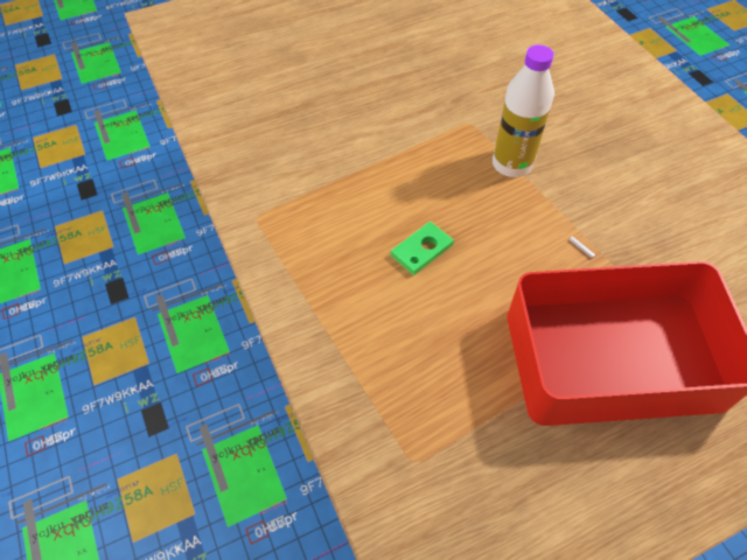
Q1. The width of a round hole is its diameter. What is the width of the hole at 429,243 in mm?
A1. 20 mm.

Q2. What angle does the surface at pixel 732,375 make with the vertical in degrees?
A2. 0 deg.

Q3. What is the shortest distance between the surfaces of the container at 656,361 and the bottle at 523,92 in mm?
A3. 197 mm.

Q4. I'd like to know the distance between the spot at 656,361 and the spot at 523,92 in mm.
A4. 336 mm.

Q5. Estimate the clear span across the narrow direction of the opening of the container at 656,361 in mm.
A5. 139 mm.

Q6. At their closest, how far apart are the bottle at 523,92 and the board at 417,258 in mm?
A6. 133 mm.

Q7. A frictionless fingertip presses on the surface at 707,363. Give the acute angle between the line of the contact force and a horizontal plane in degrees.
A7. 89 deg.

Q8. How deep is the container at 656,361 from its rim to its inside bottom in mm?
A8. 67 mm.

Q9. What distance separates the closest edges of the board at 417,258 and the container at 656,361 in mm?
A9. 107 mm.

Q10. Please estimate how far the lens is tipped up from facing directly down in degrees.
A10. 34 deg.

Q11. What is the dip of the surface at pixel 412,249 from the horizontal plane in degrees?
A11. 0 deg.

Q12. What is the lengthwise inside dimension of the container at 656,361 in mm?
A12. 211 mm.

